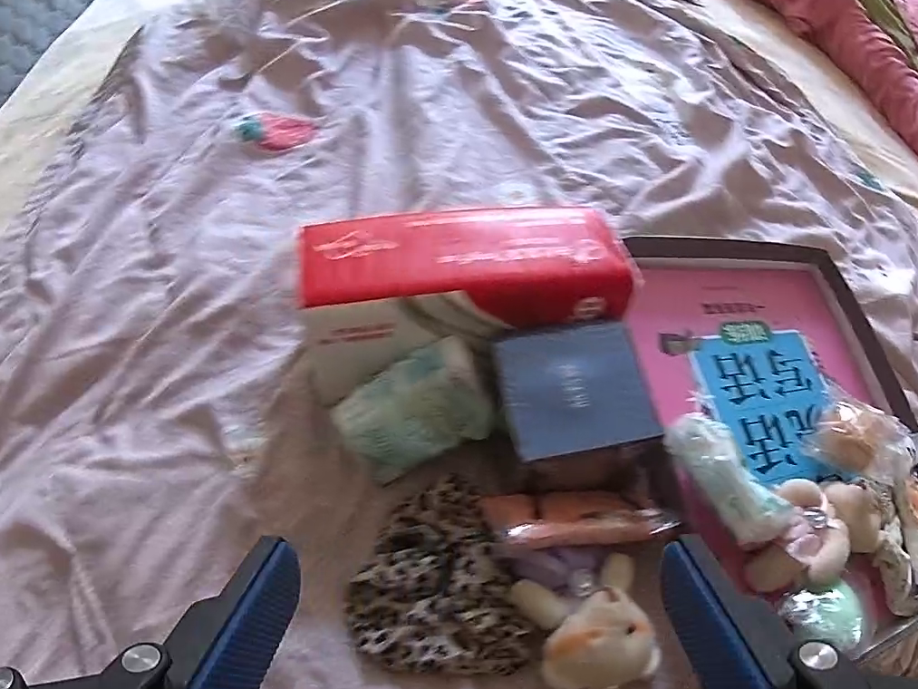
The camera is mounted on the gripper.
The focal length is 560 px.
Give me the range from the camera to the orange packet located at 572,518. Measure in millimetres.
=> 262 mm.
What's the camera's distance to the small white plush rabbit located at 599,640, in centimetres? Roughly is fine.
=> 23 cm.
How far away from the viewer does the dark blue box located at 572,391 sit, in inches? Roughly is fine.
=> 11 in.
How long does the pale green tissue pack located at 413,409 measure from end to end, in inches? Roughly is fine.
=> 3 in.
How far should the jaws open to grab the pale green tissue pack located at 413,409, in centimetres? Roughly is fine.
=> 5 cm.
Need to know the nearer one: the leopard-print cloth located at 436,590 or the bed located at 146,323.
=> The leopard-print cloth.
